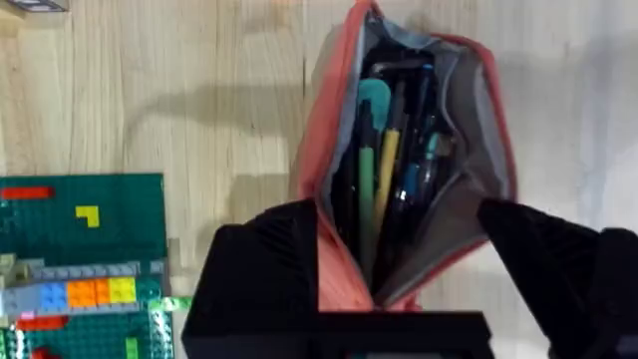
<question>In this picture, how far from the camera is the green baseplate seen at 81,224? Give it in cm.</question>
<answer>28.1 centimetres or so.</answer>
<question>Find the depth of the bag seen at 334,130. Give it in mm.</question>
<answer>Looks like 211 millimetres.</answer>
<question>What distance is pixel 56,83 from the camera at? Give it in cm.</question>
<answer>The depth is 27.2 centimetres.</answer>
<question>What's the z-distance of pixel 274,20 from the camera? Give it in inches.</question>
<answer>Roughly 10.8 inches.</answer>
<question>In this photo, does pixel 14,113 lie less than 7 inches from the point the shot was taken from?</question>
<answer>No.</answer>
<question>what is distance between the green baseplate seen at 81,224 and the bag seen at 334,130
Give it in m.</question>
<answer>About 0.215 metres.</answer>
